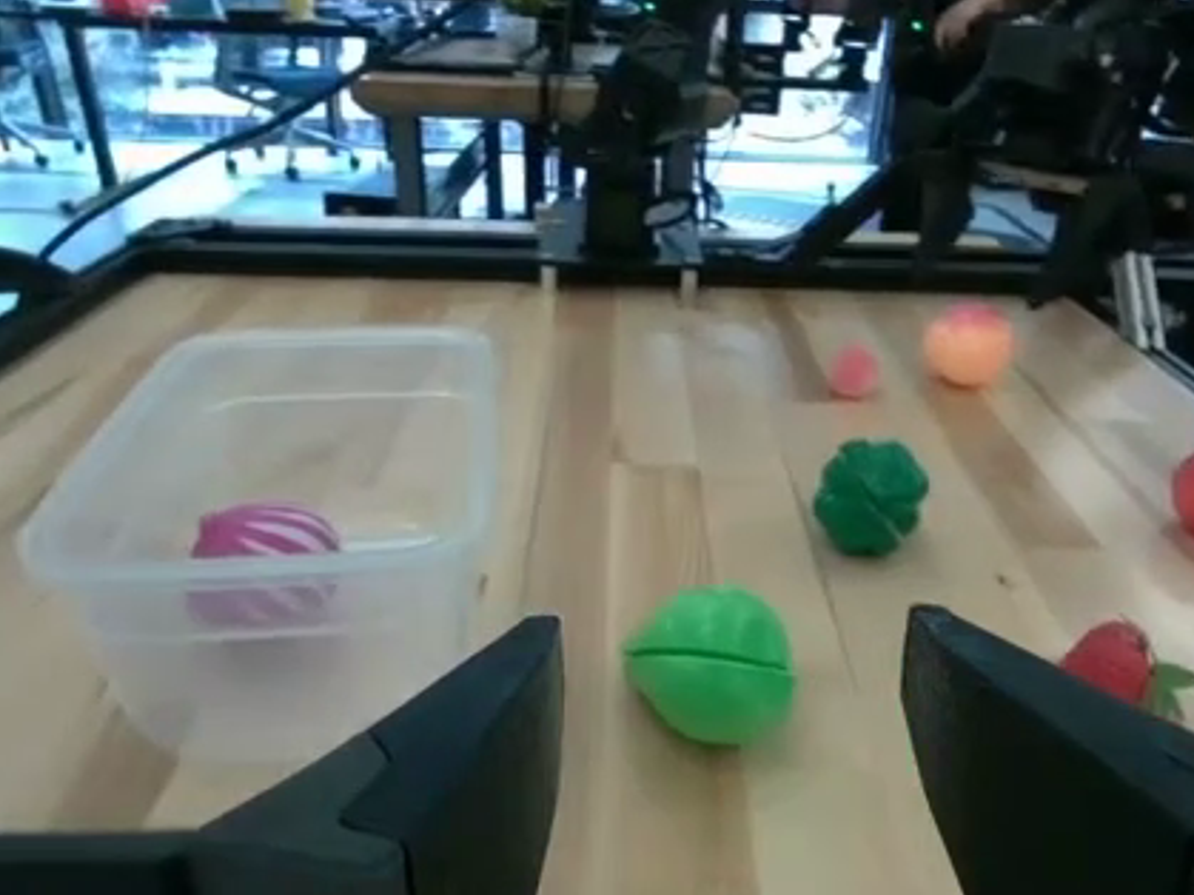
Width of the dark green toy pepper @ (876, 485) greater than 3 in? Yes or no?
no
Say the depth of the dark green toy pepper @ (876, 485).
around 38.3 cm
